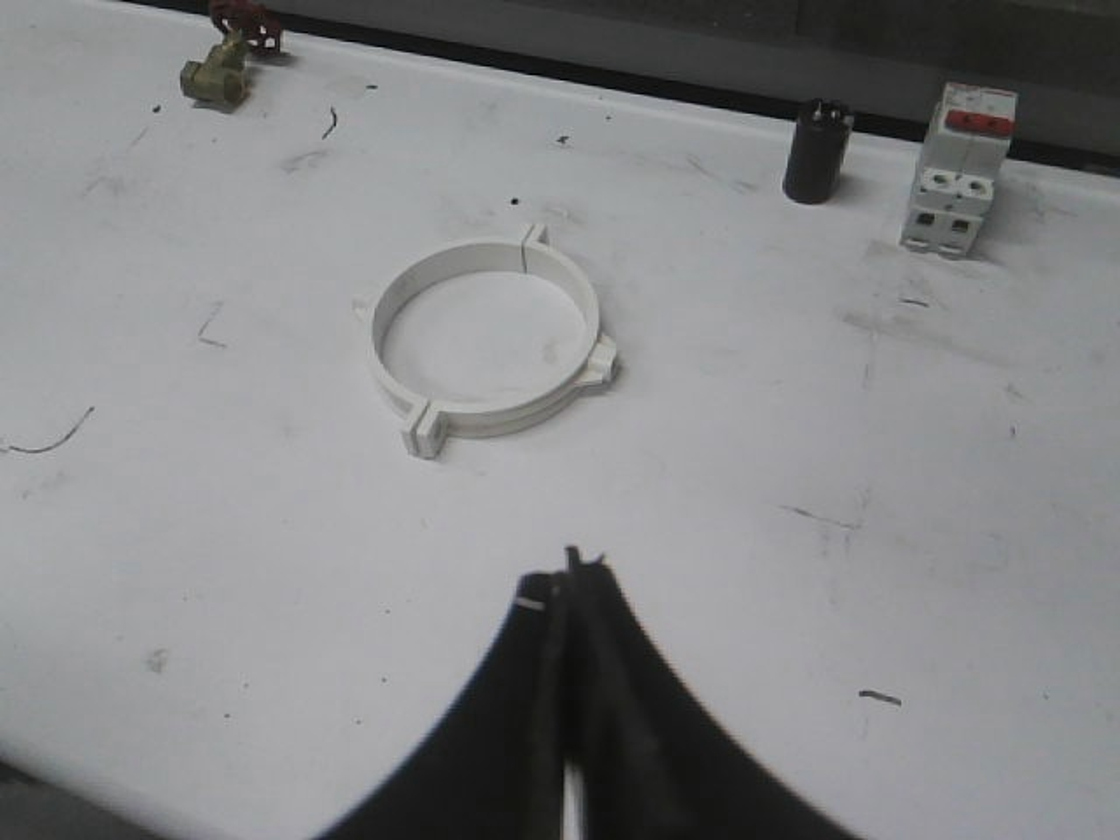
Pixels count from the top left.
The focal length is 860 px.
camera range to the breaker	43.0 cm
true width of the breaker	3.8 cm
